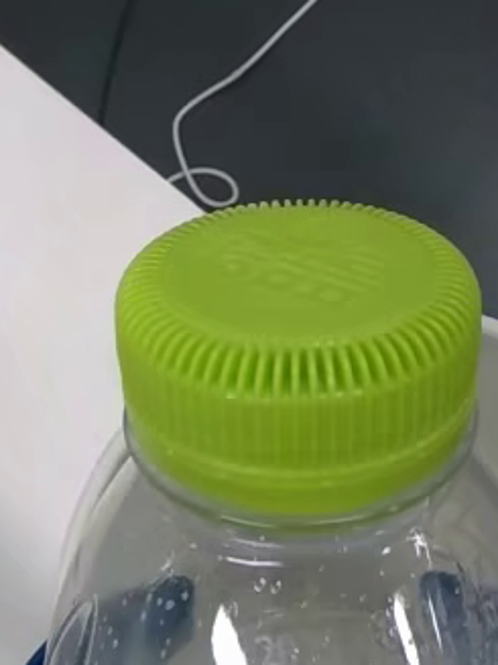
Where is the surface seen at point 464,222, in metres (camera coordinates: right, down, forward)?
(0.346, -0.176, 1.262)

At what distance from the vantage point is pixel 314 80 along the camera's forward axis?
4.599ft

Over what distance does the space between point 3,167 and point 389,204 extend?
81.5 centimetres

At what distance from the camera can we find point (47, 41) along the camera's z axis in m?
1.572

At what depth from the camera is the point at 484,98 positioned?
1.310 meters

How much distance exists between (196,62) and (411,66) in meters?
0.393

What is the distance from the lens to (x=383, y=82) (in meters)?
1.367

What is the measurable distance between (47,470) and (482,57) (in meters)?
1.105

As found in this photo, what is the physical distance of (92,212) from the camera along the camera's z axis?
1.891 feet

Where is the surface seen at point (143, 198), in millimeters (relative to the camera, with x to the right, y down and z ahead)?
(-73, -94, 568)

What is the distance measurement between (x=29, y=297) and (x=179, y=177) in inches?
34.53

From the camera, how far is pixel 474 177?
1278 millimetres

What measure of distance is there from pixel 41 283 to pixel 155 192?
0.337 feet

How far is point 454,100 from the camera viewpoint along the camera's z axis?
1.324 m

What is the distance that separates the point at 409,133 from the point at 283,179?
0.226m

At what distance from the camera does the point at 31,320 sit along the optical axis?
0.570 meters

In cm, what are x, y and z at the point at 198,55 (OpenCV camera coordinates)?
(-9.1, -50.6, 147.7)

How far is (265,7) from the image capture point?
1470 millimetres
